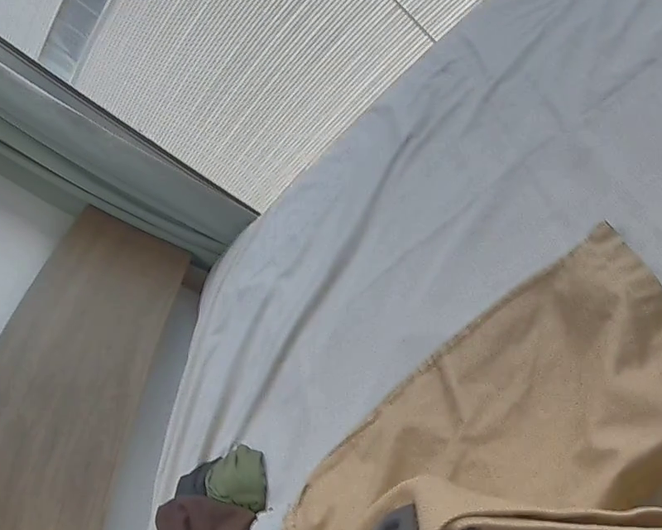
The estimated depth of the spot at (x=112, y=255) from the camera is 1.32 m.
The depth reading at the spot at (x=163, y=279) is 1.38 m.
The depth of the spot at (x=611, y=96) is 0.39 m.
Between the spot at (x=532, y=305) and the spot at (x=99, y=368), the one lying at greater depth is the spot at (x=99, y=368).
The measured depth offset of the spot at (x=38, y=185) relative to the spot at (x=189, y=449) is 0.45 m.
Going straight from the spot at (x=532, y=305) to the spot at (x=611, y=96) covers 0.27 m.
